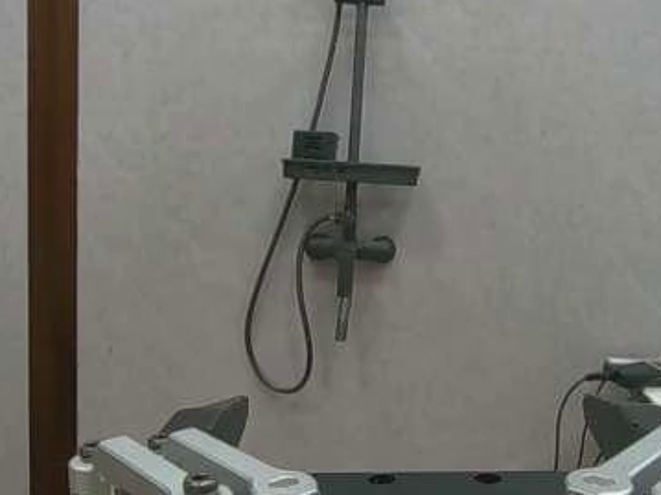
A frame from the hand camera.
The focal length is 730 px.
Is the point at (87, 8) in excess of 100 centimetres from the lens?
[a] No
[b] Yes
[b]

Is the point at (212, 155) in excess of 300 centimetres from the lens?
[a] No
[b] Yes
[a]

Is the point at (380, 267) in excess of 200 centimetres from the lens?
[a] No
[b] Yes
[a]

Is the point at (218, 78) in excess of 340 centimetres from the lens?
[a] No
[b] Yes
[a]

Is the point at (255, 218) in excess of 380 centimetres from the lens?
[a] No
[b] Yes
[a]

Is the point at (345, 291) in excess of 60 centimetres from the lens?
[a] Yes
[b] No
[a]

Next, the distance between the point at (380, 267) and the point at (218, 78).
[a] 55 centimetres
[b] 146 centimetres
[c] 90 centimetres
[a]

